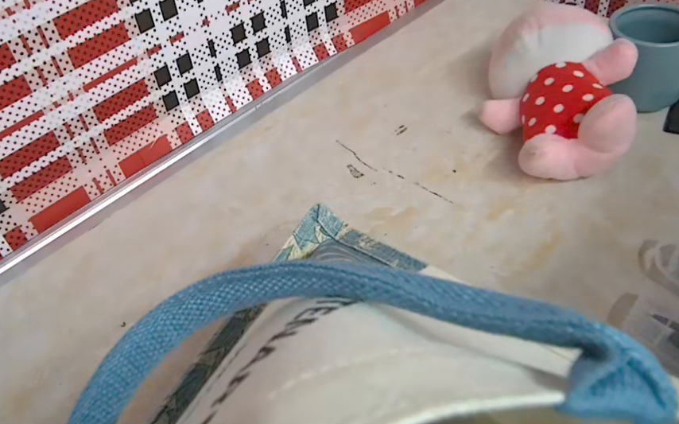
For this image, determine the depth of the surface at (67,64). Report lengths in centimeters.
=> Looks like 50.7 cm.
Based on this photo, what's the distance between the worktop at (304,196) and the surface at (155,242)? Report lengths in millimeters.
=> Approximately 158 mm.
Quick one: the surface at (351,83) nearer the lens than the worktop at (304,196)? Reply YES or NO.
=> NO
